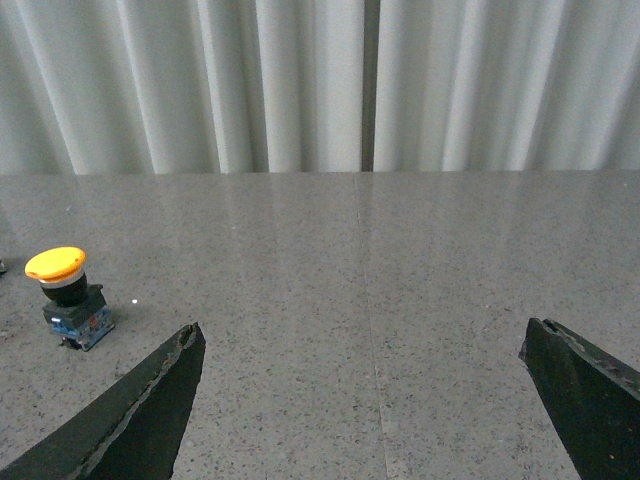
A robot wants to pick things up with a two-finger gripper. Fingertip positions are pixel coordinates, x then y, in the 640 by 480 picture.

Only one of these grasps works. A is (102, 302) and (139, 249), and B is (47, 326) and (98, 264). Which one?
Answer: B

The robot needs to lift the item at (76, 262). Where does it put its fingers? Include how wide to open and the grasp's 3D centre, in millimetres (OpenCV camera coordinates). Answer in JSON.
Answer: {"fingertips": [[22, 308], [110, 278]], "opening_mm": 60, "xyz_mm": [-193, 37, 303]}

